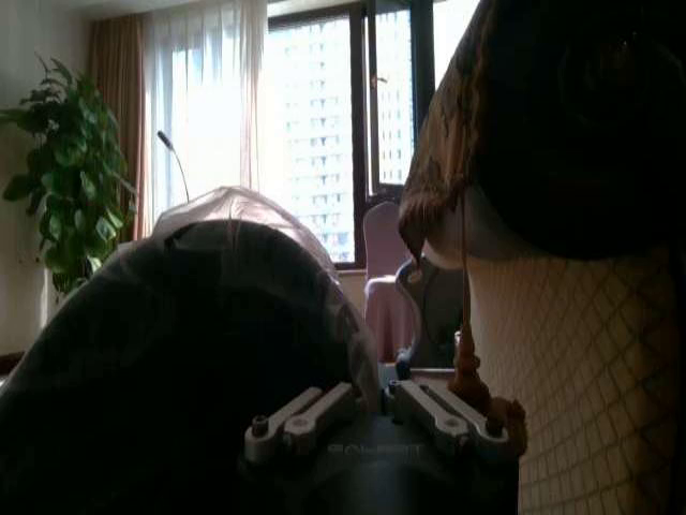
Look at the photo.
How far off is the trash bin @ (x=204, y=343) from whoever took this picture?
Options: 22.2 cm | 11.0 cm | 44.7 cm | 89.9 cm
22.2 cm
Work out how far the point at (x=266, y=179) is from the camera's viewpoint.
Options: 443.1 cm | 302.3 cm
302.3 cm
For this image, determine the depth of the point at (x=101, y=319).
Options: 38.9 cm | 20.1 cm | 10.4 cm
20.1 cm
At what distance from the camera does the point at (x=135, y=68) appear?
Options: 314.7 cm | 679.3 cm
314.7 cm
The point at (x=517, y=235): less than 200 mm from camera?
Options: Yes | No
No
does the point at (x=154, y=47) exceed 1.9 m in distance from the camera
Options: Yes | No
Yes
